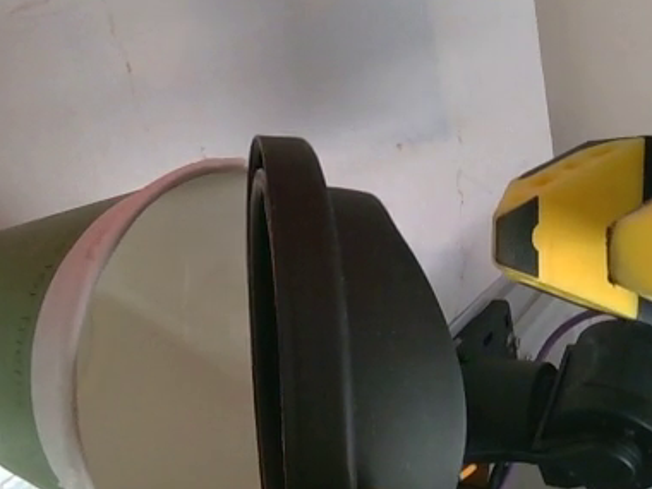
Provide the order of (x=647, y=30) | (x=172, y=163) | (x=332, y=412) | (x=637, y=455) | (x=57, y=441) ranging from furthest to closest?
(x=647, y=30) > (x=637, y=455) > (x=172, y=163) > (x=57, y=441) > (x=332, y=412)

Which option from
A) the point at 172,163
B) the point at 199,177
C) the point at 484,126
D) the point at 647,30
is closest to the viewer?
the point at 199,177

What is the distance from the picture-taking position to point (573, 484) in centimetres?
36.4

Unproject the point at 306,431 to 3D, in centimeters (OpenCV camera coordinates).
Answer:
(-0.2, 2.2, 7.8)

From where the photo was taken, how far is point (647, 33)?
0.594 meters

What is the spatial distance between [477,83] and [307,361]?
44.9cm

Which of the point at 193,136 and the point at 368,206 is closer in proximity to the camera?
the point at 368,206

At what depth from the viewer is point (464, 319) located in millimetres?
471

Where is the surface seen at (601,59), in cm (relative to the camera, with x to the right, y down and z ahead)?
(24.8, -16.7, 62.1)

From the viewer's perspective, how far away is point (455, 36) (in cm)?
46.7

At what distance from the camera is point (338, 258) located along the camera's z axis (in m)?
0.089

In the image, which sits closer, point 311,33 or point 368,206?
point 368,206

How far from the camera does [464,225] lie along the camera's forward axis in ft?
1.551

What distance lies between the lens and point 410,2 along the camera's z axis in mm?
421

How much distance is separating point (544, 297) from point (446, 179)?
0.647ft

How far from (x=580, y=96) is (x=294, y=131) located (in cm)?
41.3

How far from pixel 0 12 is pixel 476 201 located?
349 mm

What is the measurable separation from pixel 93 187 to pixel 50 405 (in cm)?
14.2

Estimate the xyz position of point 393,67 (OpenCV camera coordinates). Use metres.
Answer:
(0.040, -0.103, 0.402)

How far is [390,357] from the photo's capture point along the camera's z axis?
0.100 m

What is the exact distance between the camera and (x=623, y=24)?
0.603 meters

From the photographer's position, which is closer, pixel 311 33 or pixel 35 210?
pixel 35 210

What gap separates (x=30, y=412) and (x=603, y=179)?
171 mm
